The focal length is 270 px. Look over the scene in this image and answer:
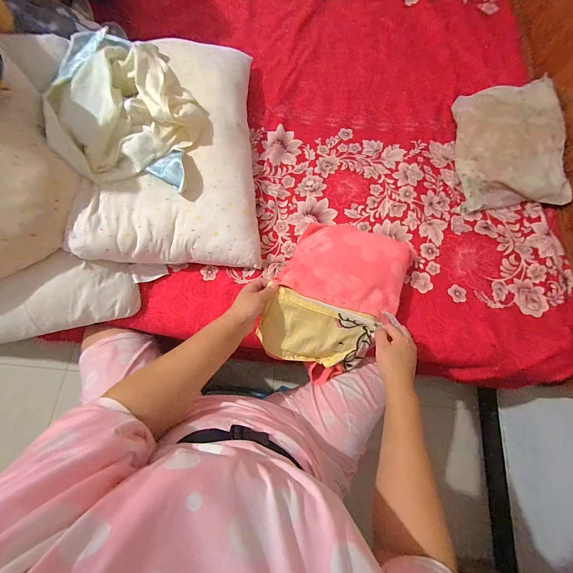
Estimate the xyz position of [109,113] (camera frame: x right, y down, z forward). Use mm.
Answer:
(-357, -349, 555)

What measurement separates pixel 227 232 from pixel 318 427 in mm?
438

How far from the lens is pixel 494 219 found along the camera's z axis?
27.80 inches

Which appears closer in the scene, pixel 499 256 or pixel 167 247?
pixel 167 247

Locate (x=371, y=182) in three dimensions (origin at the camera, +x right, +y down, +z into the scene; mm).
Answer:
(227, -279, 738)

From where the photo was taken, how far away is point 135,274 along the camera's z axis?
2.076 feet

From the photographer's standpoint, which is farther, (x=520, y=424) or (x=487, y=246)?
(x=520, y=424)

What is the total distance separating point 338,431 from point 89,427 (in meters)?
0.404

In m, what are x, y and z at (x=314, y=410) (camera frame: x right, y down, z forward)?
(0.055, 0.245, 0.542)

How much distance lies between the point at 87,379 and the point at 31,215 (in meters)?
0.327

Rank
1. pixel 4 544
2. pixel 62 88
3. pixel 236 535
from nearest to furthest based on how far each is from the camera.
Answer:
pixel 4 544, pixel 236 535, pixel 62 88

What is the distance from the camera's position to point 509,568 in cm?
81.3

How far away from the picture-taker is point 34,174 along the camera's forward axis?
0.492 m

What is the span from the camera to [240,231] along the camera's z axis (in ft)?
2.043

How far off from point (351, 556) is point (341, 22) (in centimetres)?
130.7

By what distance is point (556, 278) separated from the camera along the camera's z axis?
0.636 metres

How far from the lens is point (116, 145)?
1.878ft

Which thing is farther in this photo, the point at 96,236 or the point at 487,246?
the point at 487,246

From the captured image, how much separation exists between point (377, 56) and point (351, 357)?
937 millimetres

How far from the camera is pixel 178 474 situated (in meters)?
0.254

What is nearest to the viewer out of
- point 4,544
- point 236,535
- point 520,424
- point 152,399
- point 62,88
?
point 4,544

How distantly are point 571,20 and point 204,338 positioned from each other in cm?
120.5

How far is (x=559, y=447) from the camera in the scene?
775 millimetres
